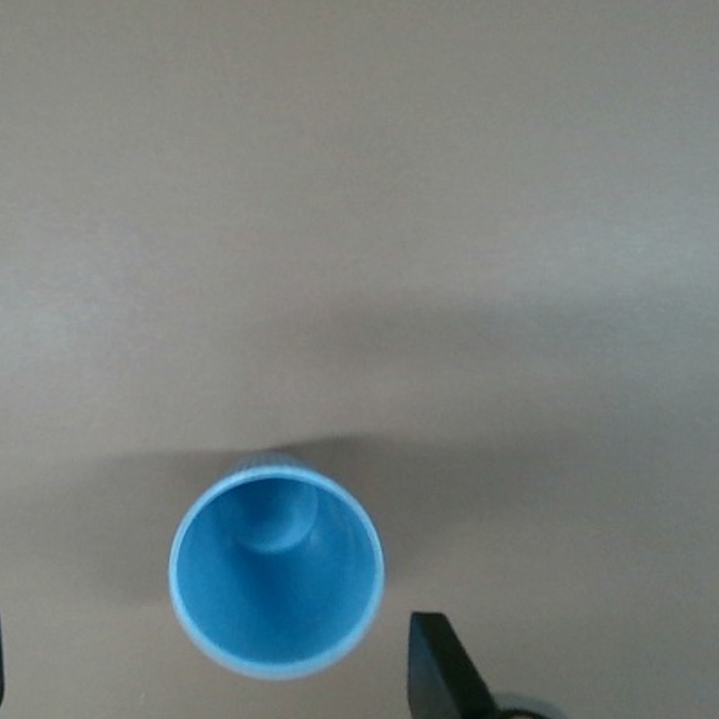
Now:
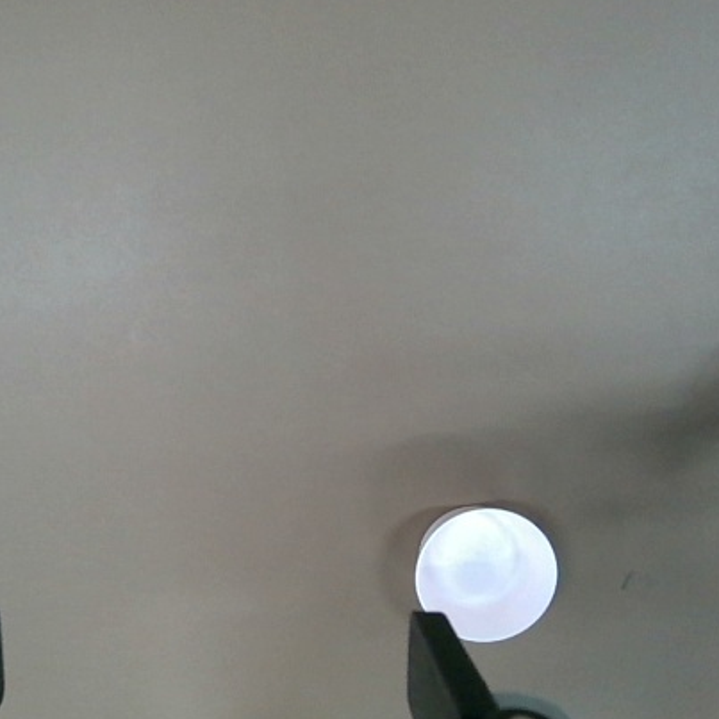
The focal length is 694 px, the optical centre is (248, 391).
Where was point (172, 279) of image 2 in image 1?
[173, 530]
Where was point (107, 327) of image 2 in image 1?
[63, 601]
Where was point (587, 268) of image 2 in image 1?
out of view
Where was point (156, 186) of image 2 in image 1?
[154, 382]
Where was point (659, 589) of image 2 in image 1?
out of view
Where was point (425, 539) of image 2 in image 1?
out of view
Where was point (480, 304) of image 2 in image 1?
[662, 588]
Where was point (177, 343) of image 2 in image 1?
[177, 631]
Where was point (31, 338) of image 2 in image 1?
out of view
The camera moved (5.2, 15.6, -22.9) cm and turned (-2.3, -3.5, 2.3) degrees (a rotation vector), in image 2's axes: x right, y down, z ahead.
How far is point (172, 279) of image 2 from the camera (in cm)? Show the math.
Same point in image 1: (173, 530)
Lens distortion: small
Corrected for the turn = (173, 530) rotated by (2.3, 3.5, -2.3) degrees = (221, 503)
Disparity in y = 503 - 279 = 224 px
Pixels from centre = 503 - 391 = 112 px
Depth = (focal length · move down - pixels from centre · move ahead) / disparity = (694 · 15.6 - 112 · (-22.9)) / 224 = (10826.4 - (-2564.8)) / 224 = 13391.2 / 224 = 59.8 cm
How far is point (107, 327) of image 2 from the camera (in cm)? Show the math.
Same point in image 1: (63, 601)
Lens distortion: small
Corrected for the turn = (63, 601) rotated by (2.3, 3.5, -2.3) degrees = (117, 574)
Disparity in y = 574 - 327 = 247 px
Pixels from centre = 574 - 391 = 183 px
Depth = (focal length · move down - pixels from centre · move ahead) / disparity = (694 · 15.6 - 183 · (-22.9)) / 247 = (10826.4 - (-4190.7)) / 247 = 15017.1 / 247 = 60.8 cm
